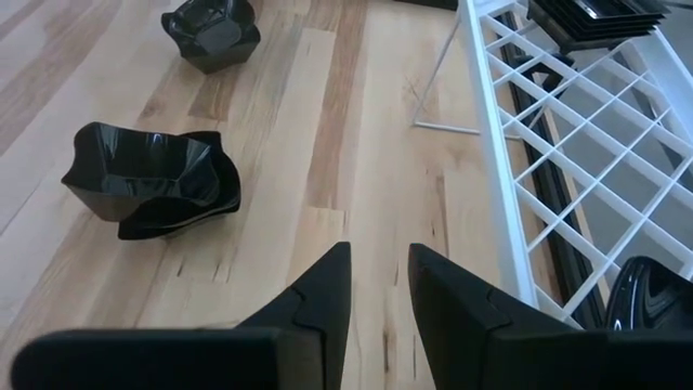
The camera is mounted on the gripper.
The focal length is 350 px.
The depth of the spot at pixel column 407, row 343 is 26.0 cm.
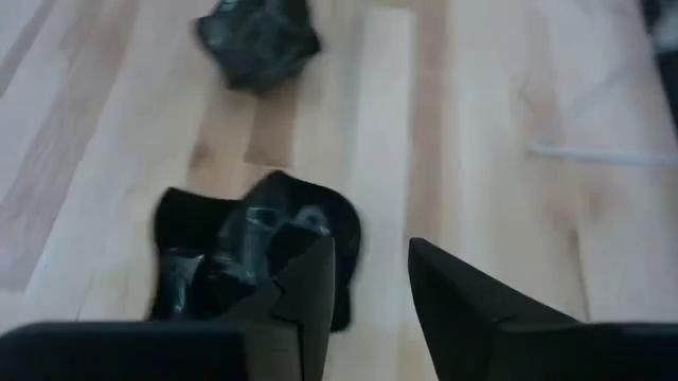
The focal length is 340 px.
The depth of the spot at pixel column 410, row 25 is 33.4 cm.
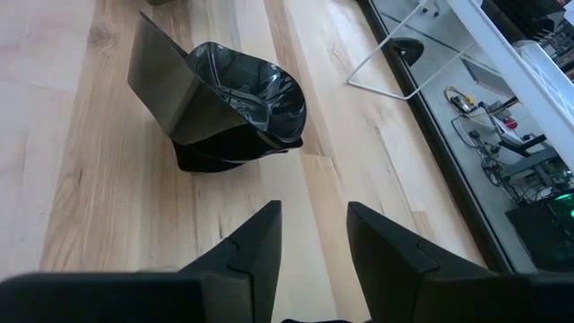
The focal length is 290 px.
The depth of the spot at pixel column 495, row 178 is 271.4 cm.
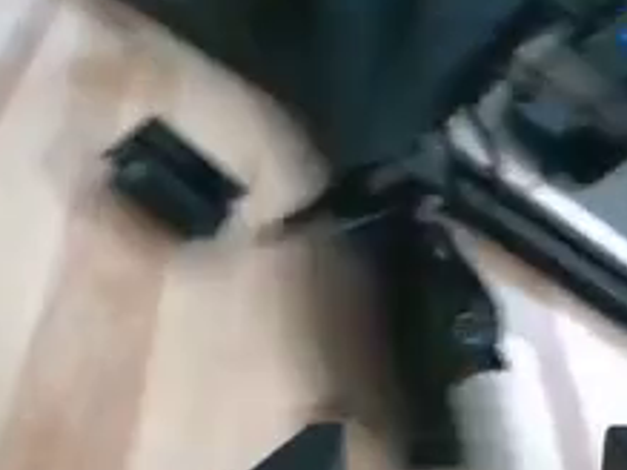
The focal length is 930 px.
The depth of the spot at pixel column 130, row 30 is 57.8 cm.
